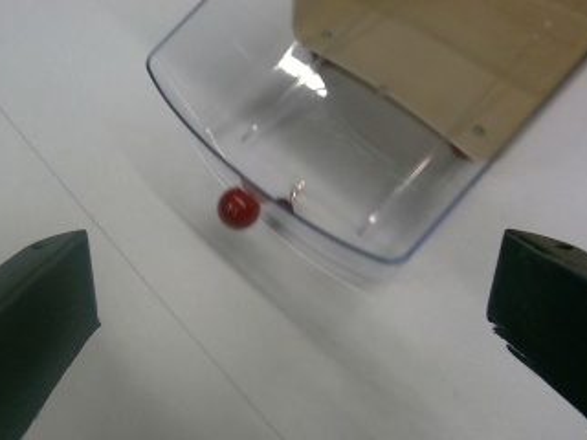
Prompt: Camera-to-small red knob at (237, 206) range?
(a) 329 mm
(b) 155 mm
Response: b

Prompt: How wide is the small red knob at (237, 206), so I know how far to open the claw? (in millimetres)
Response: 16 mm

